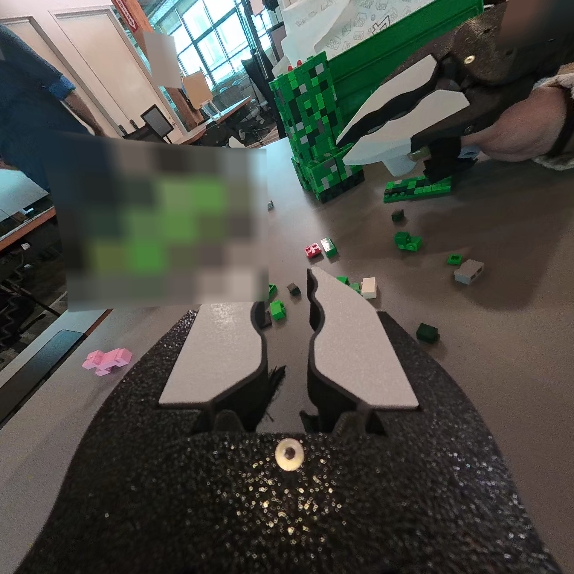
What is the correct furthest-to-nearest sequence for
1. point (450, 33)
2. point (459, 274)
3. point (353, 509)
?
point (450, 33) → point (459, 274) → point (353, 509)

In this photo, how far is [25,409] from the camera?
0.948ft

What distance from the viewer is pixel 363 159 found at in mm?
210

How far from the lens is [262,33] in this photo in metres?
4.343

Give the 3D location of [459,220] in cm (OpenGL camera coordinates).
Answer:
(15.2, 5.8, -21.2)

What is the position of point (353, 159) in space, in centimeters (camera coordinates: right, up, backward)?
(5.9, 11.3, -21.4)

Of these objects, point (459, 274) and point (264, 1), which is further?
point (264, 1)

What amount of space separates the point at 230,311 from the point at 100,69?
5.230 meters

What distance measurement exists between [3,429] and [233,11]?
263.15 inches

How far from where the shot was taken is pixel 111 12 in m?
3.498

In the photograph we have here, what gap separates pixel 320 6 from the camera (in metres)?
0.408

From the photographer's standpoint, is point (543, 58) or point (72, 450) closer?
point (543, 58)

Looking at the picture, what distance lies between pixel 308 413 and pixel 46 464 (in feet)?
0.815

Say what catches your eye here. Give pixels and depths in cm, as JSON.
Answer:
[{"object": "grey table", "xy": [507, 389], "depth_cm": 12.2}, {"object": "flat green tiled panel", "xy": [417, 188], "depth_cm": 26.0}, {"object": "grey brick", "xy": [469, 271], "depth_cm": 16.5}, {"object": "pink pig", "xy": [107, 360], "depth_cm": 26.2}]

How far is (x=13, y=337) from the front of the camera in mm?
1303

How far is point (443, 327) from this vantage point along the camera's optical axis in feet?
0.510

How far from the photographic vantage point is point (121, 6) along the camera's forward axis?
8.126 feet

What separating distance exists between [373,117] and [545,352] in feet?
0.696
